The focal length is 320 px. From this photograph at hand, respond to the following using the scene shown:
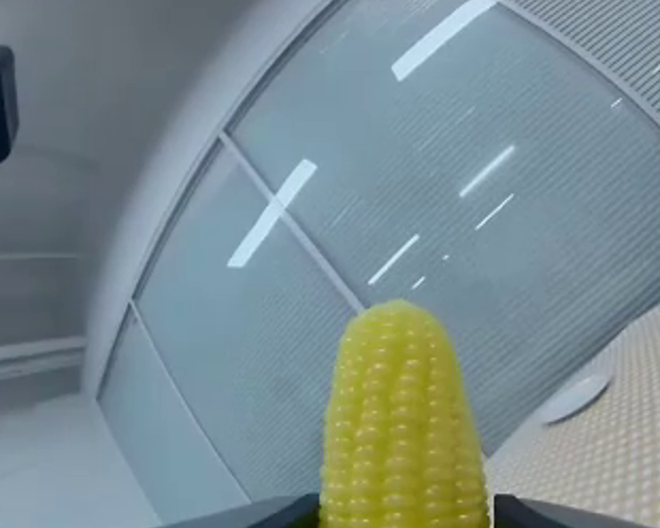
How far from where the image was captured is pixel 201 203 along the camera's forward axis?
153.1 centimetres

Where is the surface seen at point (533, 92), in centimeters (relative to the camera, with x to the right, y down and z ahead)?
(57.7, -55.6, 83.2)

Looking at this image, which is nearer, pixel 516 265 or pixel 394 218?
pixel 516 265

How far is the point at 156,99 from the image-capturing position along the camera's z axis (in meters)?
1.859

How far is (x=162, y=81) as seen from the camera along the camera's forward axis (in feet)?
6.055

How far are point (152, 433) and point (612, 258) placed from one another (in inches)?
91.83

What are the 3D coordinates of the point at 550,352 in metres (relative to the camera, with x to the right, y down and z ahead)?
(0.610, 0.228, 0.734)

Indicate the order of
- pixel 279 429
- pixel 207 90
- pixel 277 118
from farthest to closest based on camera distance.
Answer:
pixel 207 90 → pixel 277 118 → pixel 279 429

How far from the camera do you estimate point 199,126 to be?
160.6 cm

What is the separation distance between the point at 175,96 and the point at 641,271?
2.241 metres

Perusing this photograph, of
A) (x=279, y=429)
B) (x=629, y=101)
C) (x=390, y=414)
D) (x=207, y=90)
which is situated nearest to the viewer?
(x=390, y=414)

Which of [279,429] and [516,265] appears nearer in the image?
[516,265]

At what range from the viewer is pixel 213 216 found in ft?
4.836

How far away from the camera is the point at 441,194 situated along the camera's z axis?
954 millimetres

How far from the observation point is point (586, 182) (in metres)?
0.732

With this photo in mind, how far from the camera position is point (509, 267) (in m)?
0.824

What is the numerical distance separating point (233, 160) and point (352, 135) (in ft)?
1.904

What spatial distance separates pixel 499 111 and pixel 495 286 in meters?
0.542

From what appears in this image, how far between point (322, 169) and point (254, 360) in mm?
782

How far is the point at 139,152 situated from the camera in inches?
74.68

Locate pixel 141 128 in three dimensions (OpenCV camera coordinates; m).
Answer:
(-1.155, -0.844, 1.913)

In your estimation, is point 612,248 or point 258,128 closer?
point 612,248

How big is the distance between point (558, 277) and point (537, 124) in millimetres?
465
